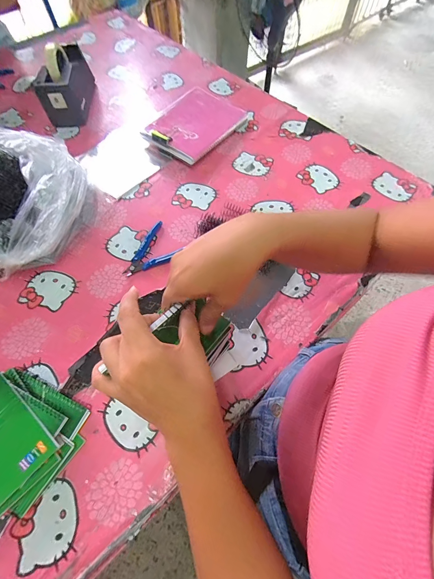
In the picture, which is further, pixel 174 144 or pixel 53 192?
pixel 174 144

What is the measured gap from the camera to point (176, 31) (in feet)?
7.038

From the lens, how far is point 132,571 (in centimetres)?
93.2

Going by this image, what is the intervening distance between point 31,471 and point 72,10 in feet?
5.691

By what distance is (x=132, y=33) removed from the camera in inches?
36.27

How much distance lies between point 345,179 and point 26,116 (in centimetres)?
78.0

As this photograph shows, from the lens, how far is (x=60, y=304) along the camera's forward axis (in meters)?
0.459

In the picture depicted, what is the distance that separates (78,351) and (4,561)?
0.236 metres

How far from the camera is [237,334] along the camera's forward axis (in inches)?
16.93

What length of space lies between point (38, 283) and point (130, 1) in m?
1.553

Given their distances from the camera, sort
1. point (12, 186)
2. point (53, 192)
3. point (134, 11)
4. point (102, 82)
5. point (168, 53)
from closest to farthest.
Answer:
1. point (53, 192)
2. point (12, 186)
3. point (102, 82)
4. point (168, 53)
5. point (134, 11)

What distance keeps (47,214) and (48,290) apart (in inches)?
4.97

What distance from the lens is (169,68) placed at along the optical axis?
80.8 cm

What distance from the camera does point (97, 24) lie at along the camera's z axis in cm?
95.6

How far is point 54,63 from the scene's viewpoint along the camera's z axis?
0.605 meters

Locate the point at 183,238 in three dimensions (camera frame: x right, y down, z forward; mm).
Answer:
(-61, -94, 516)

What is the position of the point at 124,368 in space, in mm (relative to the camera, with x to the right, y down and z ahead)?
(-70, 60, 213)

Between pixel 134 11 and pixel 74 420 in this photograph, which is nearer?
pixel 74 420

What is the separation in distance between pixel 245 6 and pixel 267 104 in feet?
4.230

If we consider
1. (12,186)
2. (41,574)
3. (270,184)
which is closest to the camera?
(41,574)

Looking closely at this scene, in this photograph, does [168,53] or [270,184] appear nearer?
[270,184]

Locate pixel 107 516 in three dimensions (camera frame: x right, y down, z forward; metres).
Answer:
(-0.127, 0.264, 0.327)

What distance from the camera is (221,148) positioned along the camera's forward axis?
2.089 feet
